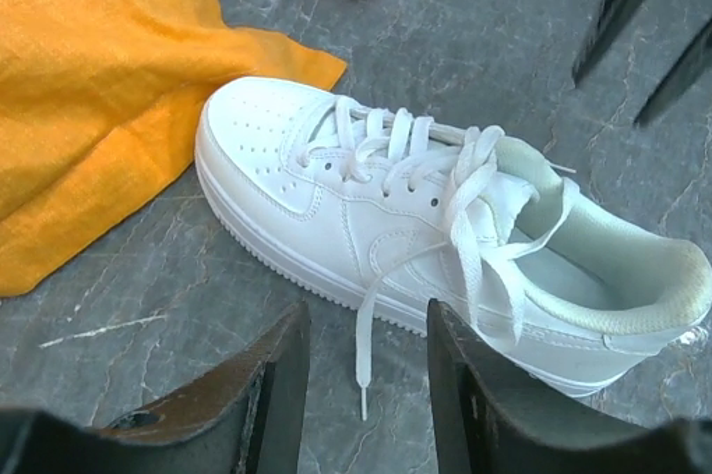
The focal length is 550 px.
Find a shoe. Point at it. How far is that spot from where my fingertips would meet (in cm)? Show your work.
Where the fingertips would meet: pixel (367, 315), depth ≈ 14.9 cm
Shoe: pixel (388, 211), depth ≈ 25.8 cm
Ahead = object depth − fingertip depth = 25.8 − 14.9 = 10.9 cm
Right of the fingertips ≈ 0.9 cm
Down from the fingertips ≈ -3.5 cm
Distance = √(ahead² + right² + down²) = √(10.9² + 0.9² + (-3.5)²) = 11.5 cm
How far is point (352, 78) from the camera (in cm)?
39.6
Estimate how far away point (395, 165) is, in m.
0.255
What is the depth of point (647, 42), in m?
0.444
